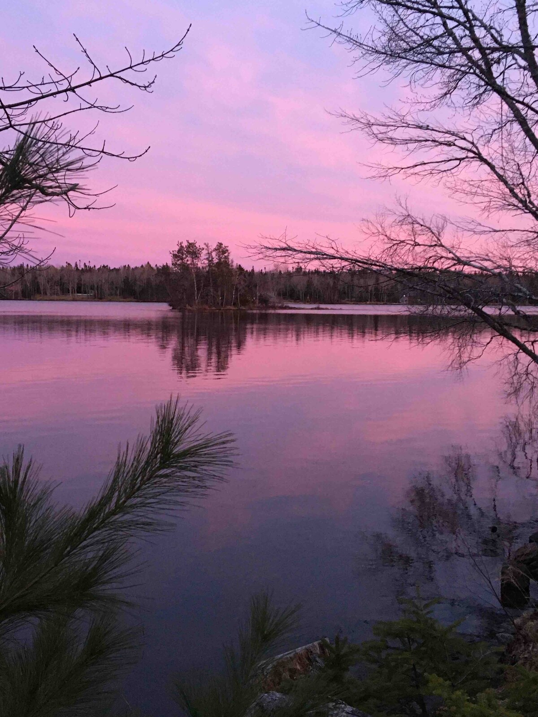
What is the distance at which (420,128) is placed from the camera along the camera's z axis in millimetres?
7930

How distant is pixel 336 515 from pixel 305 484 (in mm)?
1496

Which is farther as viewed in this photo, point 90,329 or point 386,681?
point 90,329

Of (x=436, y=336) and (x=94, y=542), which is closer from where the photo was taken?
(x=94, y=542)

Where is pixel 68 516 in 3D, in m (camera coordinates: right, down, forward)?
(-0.67, 0.53, 1.86)

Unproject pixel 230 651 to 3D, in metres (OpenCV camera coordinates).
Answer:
(-0.14, 1.10, 2.10)

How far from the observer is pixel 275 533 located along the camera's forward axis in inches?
318

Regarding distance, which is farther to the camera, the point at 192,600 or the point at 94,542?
the point at 192,600

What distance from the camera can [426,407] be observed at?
17.8 m

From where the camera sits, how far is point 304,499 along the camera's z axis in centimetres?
941

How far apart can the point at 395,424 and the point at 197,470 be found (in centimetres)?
1374

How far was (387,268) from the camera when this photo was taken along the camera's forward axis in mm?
7086

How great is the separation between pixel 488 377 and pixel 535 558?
18.9 m

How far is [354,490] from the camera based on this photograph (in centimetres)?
994

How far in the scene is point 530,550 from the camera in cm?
702

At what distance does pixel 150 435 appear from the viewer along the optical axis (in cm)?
195

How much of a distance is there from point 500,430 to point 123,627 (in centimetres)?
1398

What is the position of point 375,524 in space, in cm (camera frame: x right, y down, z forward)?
(163, 253, 849)

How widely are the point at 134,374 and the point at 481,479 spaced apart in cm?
1483

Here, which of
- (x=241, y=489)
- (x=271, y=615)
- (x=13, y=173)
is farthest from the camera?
(x=241, y=489)

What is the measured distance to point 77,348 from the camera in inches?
1214

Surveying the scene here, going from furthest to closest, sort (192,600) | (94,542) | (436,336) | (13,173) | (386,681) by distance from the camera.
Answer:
(436,336)
(192,600)
(386,681)
(94,542)
(13,173)

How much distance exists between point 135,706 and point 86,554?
12.2 ft
